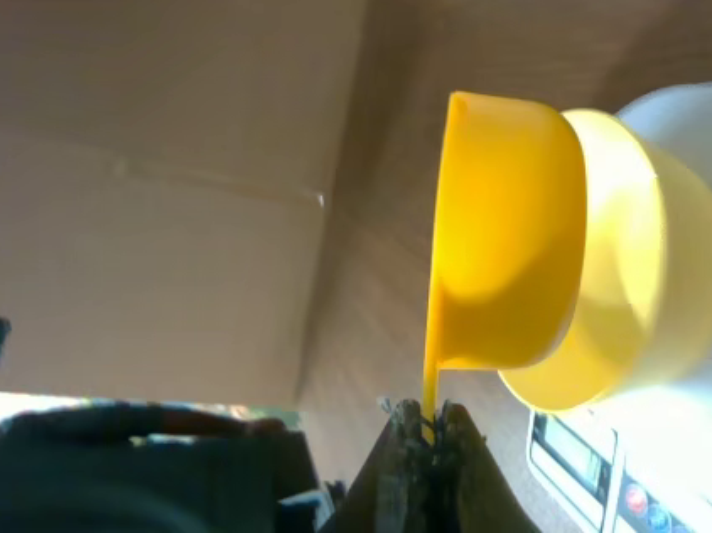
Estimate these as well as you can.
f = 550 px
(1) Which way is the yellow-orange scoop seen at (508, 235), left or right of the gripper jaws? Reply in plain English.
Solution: I'm going with right.
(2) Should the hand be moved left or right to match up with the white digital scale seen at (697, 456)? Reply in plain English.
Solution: It's right for the white digital scale.
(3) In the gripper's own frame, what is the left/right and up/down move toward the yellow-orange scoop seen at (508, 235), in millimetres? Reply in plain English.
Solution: The in-plane displacement from the gripper axis to the yellow-orange scoop seen at (508, 235) amounts to 13 mm right and 28 mm up.
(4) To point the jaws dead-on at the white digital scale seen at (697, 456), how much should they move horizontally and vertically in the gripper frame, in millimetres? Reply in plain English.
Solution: In the end effector's frame, pointing the fingers straight at the white digital scale seen at (697, 456) calls for a shift of 101 mm right and 100 mm down.
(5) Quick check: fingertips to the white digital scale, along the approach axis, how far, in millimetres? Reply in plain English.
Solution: Around 87 mm to go.
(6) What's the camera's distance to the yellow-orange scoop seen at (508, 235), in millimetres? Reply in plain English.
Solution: The camera is 101 mm from the yellow-orange scoop seen at (508, 235).
